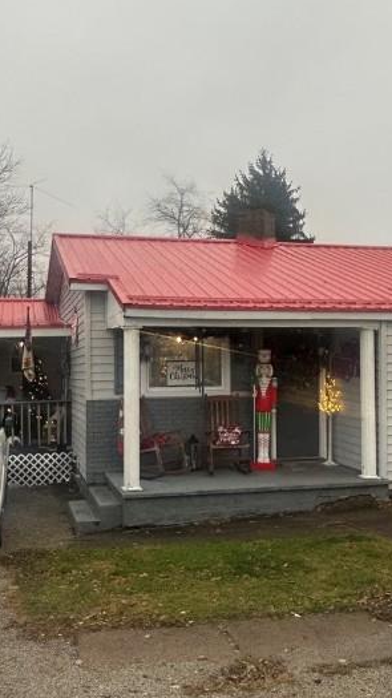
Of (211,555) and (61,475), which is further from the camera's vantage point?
(61,475)

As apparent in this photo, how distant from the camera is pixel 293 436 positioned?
1127 centimetres

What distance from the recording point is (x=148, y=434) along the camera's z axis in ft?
33.1

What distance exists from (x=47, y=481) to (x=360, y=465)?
5.06 metres

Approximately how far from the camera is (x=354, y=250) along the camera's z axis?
45.2ft

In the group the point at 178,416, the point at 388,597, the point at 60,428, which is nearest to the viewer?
the point at 388,597

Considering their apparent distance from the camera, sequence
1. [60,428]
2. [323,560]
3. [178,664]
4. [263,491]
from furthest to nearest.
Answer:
1. [60,428]
2. [263,491]
3. [323,560]
4. [178,664]

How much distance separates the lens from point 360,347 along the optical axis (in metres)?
9.85

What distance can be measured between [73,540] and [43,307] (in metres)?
8.20

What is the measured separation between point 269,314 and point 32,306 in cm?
774

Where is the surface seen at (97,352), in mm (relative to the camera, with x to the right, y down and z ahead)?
(-1380, 55, 10027)

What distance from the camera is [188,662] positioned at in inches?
180

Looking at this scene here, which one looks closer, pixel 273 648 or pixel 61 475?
pixel 273 648

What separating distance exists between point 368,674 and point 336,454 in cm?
683

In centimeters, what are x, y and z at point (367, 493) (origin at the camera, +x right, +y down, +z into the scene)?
(224, 189, 938)

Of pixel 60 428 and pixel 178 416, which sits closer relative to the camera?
pixel 178 416

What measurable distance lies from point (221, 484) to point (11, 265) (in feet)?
88.5

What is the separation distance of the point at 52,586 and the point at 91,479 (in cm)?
374

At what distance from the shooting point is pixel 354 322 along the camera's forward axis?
9579 mm

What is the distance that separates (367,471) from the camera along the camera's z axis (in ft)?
31.5

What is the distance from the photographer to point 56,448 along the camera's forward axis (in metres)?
12.5

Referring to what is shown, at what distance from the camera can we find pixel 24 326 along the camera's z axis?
1289 centimetres

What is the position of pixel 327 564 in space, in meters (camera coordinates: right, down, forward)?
(1.23, 2.02, 6.73)
